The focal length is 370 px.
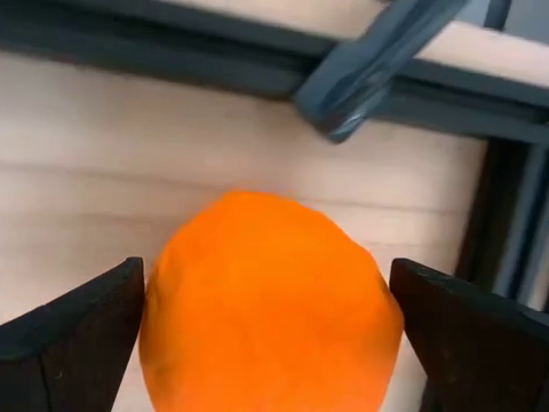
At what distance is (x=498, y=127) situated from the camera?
0.140 meters

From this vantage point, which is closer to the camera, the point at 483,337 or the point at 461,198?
the point at 483,337

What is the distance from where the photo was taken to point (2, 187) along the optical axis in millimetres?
114

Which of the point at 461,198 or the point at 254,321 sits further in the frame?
the point at 461,198

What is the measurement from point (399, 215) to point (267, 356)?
0.316 ft

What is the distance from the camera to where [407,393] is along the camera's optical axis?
18.1cm

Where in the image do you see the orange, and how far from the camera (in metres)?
[269,303], 0.088 metres

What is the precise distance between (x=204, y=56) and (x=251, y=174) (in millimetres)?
46

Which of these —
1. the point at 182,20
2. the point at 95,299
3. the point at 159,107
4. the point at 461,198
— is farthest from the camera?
the point at 461,198

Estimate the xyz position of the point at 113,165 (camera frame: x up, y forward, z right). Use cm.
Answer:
(1.4, 12.3, -5.5)

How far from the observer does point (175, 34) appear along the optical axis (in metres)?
0.105

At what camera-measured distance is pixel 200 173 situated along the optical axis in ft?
0.434

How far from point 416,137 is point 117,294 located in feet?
0.419

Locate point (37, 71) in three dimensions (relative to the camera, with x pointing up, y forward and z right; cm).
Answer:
(4.3, 11.1, -7.6)

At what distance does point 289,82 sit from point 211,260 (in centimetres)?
6.1

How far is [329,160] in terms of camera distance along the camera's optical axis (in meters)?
0.146

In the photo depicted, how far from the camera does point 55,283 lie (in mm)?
124

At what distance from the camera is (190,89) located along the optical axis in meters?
0.126
